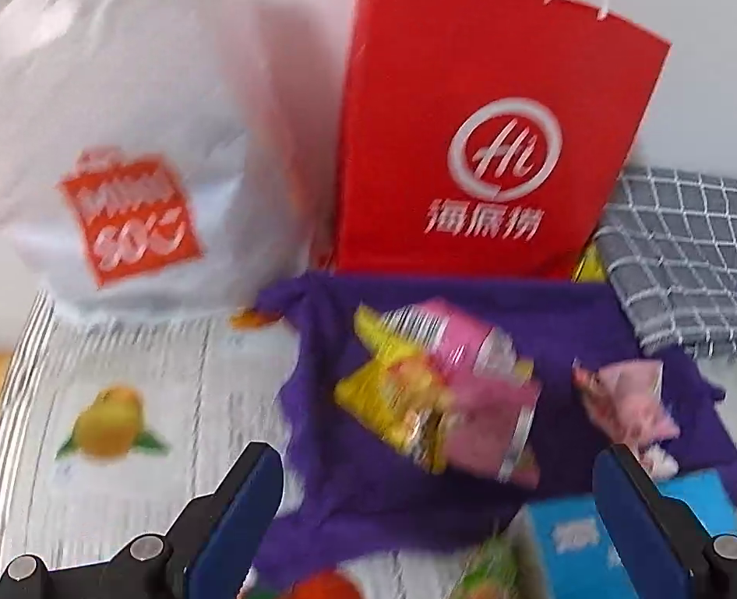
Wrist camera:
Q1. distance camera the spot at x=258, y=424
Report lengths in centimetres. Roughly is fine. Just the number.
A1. 32

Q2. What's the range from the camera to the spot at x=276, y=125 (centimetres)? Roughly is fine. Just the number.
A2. 33

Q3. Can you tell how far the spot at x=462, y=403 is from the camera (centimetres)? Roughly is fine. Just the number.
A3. 26

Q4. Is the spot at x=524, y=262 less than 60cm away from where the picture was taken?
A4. yes

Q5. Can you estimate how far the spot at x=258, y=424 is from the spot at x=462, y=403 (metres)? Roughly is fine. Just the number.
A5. 0.14

